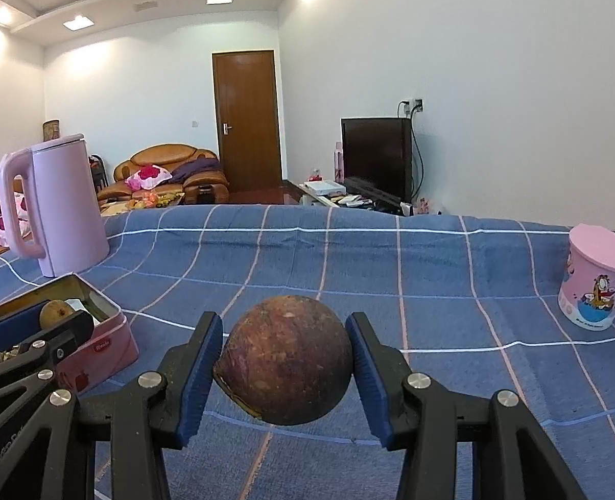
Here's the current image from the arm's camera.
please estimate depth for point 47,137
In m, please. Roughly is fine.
3.1 m.
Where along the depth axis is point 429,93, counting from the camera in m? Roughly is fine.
1.4 m.
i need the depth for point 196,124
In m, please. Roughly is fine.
3.8 m.
